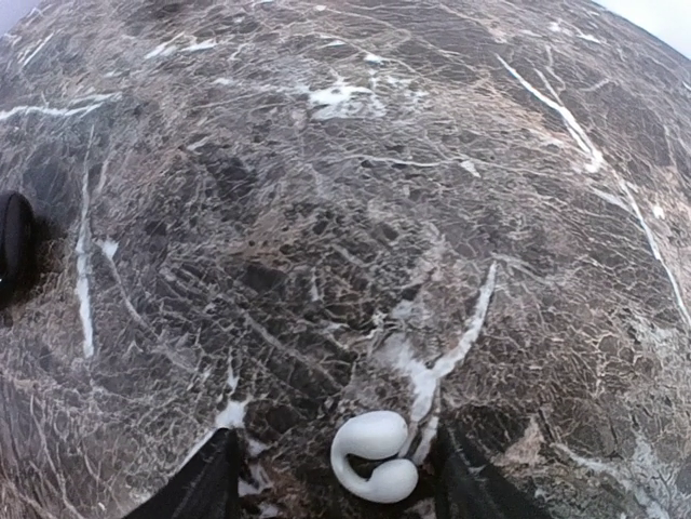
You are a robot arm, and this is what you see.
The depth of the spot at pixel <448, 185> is 131 mm.
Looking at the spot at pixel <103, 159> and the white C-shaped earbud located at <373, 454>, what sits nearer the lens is the white C-shaped earbud located at <373, 454>.
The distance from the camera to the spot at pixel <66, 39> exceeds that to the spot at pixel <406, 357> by 89 mm.
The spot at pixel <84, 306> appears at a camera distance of 115 mm.
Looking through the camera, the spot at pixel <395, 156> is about 136 mm away.
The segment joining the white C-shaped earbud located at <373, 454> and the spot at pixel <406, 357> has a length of 31 mm.
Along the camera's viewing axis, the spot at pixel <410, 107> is 147 mm out.
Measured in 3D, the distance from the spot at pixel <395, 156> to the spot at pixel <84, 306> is 131 mm.
